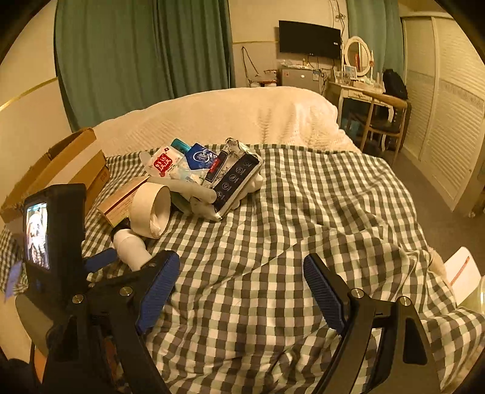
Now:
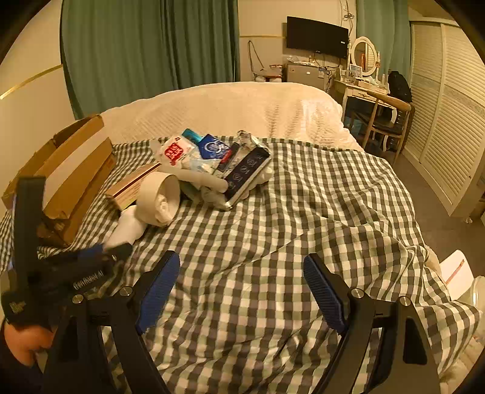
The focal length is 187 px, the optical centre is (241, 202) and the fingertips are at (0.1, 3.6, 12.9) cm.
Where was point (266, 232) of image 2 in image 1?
[258, 243]
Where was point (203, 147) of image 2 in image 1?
[192, 157]
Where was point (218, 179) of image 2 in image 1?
[207, 189]
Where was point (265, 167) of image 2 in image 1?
[255, 174]
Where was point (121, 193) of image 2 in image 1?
[115, 206]
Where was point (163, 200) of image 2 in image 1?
[154, 213]
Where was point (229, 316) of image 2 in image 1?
[217, 333]
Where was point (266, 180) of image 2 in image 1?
[257, 188]
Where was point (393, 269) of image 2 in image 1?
[393, 279]
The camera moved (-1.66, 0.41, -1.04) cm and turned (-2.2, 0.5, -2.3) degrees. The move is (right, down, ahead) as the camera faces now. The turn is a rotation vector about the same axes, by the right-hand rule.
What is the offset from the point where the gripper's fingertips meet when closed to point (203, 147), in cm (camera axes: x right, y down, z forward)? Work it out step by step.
Match in image 1: (192, 157)
Lens distortion: too large to triangulate
Estimated depth ≈ 29.1 cm
Right of the camera ≈ -6.1 cm
Down from the camera ≈ -9.0 cm
From the fingertips = (right, down, depth) − fingertips = (-6.1, -9.0, 29.1) − (0.1, 3.6, 12.9) = (-6.2, -12.6, 16.2) cm
Between the fingers? no
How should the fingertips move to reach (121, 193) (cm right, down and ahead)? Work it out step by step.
Match in image 1: (115, 206)
Lens distortion: too large to triangulate
Estimated depth ≈ 24.8 cm
Right of the camera ≈ -18.7 cm
Down from the camera ≈ -1.5 cm
From the fingertips = (right, down, depth) − fingertips = (-18.7, -1.5, 24.8) − (0.1, 3.6, 12.9) = (-18.8, -5.1, 11.9) cm
Between the fingers? no
